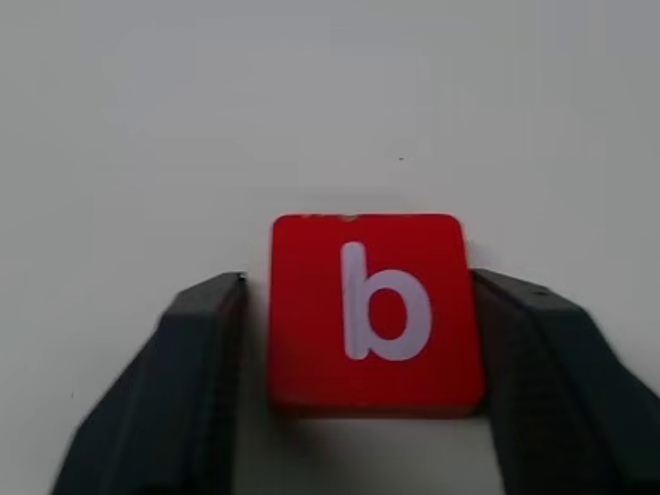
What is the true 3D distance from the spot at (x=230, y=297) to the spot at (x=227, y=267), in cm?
approximately 1.8 cm
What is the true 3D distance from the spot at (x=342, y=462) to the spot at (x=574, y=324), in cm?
approximately 3.8 cm
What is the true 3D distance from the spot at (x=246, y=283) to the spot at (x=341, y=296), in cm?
approximately 1.9 cm
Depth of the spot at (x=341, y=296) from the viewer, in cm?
approximately 9.5 cm
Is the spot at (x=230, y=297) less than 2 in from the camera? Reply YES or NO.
NO
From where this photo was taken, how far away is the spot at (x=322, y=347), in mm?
approximately 91 mm
